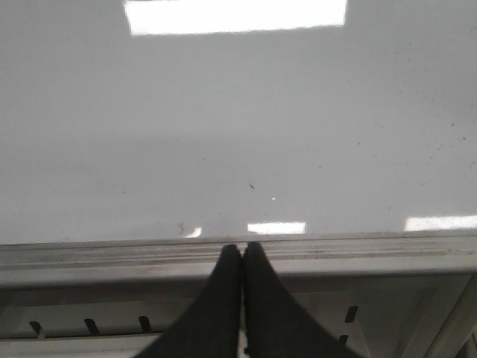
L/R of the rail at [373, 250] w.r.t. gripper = right
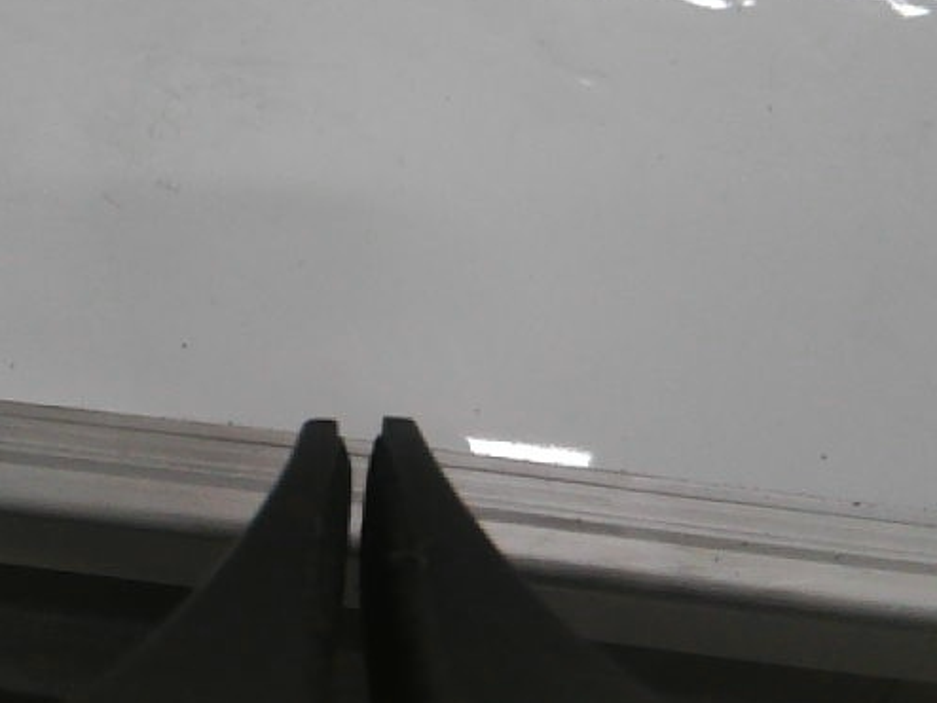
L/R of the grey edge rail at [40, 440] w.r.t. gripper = left
